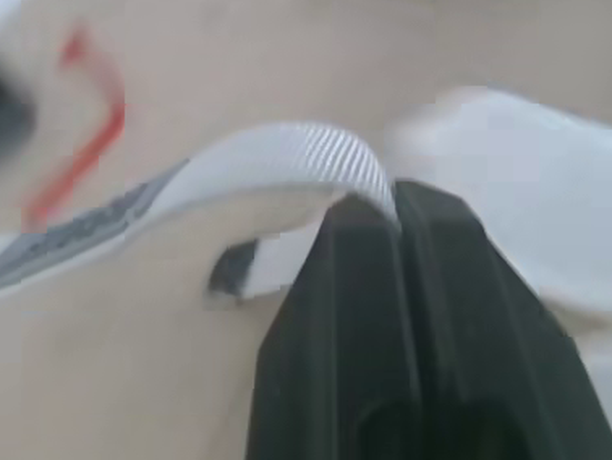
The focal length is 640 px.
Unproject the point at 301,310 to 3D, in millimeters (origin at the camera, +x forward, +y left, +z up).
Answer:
(67, 0, -8)

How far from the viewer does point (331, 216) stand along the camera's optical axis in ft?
0.256

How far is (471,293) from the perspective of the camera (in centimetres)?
6.6

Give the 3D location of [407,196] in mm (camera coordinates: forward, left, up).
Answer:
(82, -13, 4)

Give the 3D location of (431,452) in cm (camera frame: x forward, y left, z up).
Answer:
(6.3, -1.2, -2.2)

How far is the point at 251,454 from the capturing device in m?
0.059

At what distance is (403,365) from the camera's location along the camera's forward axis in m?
0.062

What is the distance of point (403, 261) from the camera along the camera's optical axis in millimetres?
72

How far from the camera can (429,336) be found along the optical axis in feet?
0.206

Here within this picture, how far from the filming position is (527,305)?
0.067 m

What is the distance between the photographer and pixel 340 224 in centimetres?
7.6

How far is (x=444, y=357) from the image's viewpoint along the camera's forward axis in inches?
2.40
